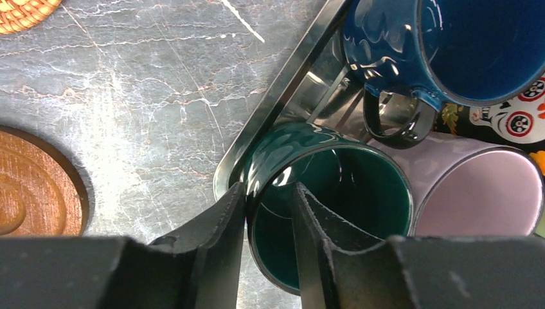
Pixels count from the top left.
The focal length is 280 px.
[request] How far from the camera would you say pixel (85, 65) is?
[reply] 6.9in, roughly.
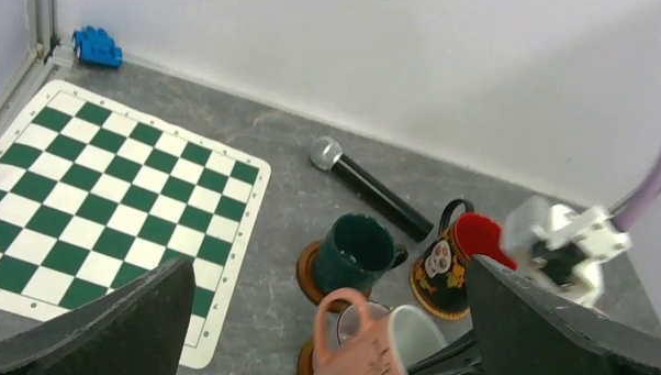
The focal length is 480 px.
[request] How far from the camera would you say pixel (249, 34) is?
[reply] 30.1in, roughly.
